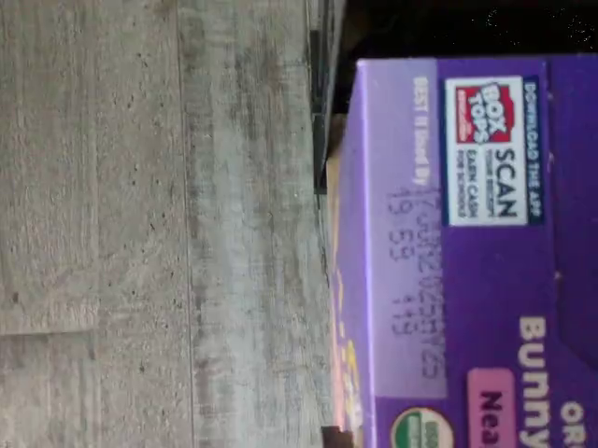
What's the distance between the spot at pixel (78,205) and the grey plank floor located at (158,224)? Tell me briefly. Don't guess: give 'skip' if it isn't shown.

Approximately 5.3 cm.

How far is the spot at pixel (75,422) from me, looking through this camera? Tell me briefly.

Roughly 35.5 cm.

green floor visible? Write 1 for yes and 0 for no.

0

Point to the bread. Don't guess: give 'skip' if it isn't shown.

skip

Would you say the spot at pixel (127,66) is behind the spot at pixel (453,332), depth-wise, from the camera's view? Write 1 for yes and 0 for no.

1

